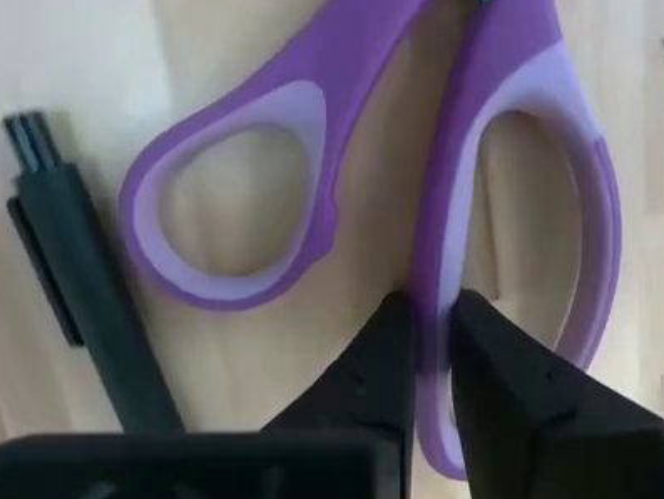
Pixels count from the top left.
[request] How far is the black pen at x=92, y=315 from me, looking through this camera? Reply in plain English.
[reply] 90 mm from the camera.
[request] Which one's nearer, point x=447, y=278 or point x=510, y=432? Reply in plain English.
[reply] That's point x=510, y=432.
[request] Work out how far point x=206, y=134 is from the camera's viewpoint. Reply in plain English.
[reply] Maybe 87 mm.
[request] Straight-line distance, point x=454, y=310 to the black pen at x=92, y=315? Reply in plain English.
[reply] 59 mm or so.
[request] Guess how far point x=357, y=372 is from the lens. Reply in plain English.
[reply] 71 mm from the camera.
